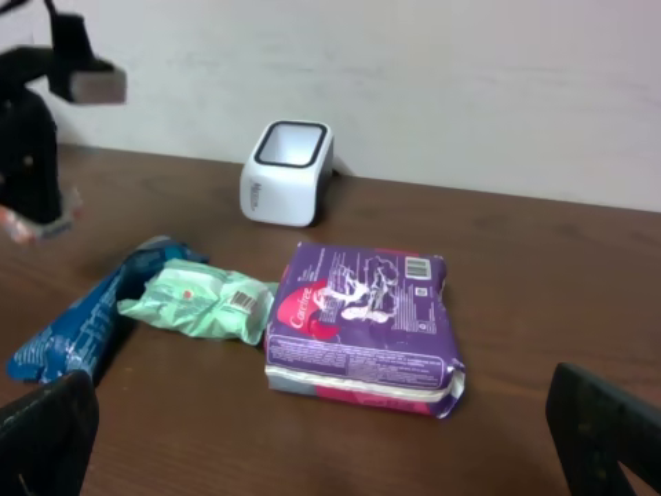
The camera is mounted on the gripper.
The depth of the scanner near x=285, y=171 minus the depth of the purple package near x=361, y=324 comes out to 0.193 m.
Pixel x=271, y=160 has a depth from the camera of 0.502 m.
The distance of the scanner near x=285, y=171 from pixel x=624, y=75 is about 0.373 m.
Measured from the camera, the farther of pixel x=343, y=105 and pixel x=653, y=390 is pixel x=343, y=105.
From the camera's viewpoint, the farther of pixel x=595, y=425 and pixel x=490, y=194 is pixel x=490, y=194.
